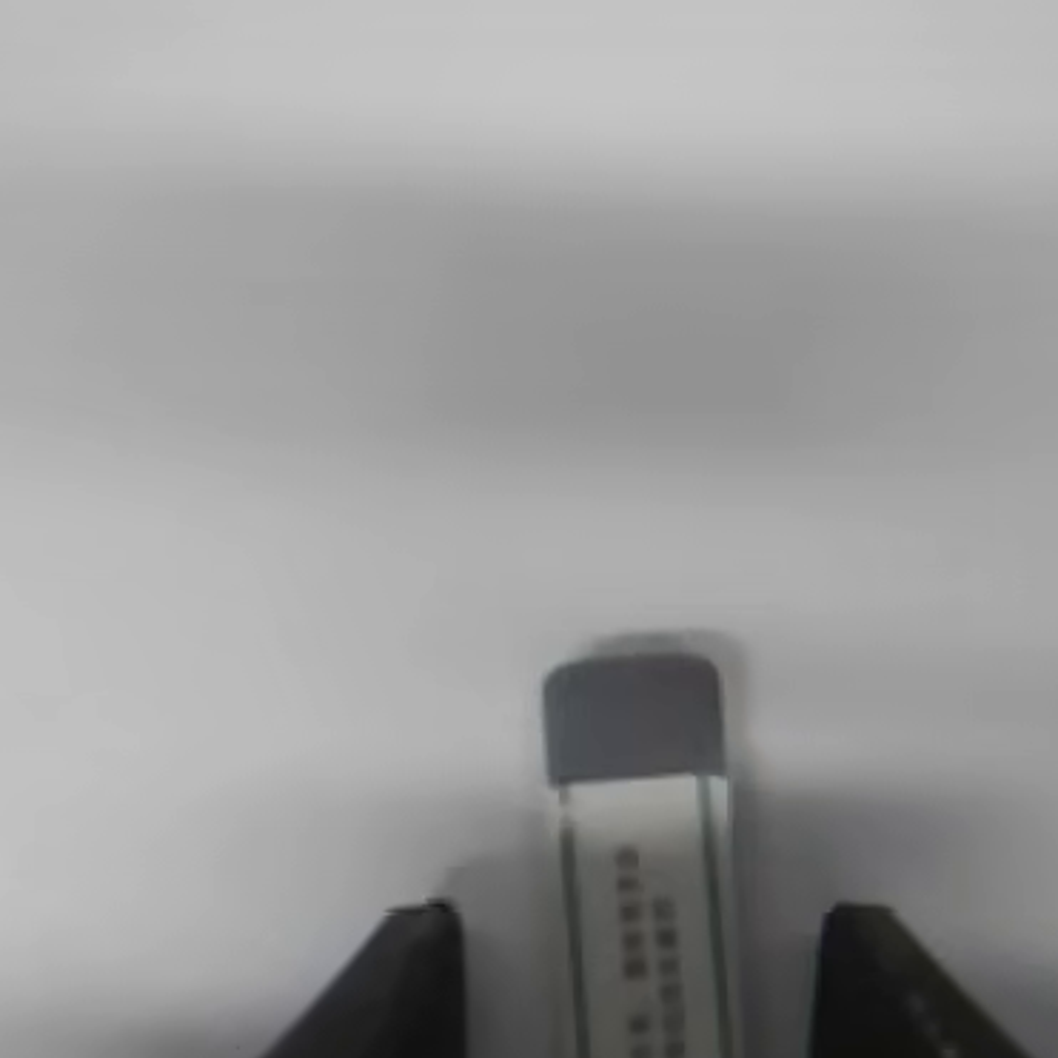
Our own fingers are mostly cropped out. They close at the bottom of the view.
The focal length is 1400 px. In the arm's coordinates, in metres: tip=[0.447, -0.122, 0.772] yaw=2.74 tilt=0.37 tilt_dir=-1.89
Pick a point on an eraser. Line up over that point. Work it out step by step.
Eraser: at (648, 999)
Going straight down, the gripper lands at: (630, 1003)
Error right in the image: about 0.001 m
Error up in the image: about 0.000 m
Image right, in the arm's axes = (cos(yaw), sin(yaw)) = (cos(2.74), sin(2.74)) = (-0.920, 0.391)
Image up, in the arm's axes = (-sin(yaw), cos(yaw)) = (-0.391, -0.920)
Move = error right * image right + error up * image up = 0.001 * (-0.920, 0.391) + 0.000 * (-0.391, -0.920) = (-0.001, 0.000) m
New position = tip + move = (0.447, -0.122) + (-0.001, 0.000) = (0.446, -0.122) m
Distance to move = sqrt((-0.001)^2 + 0.000^2) = 0.001 m
Lined up before the move (within 0.02 m)? 0.001 < 0.02, so yes
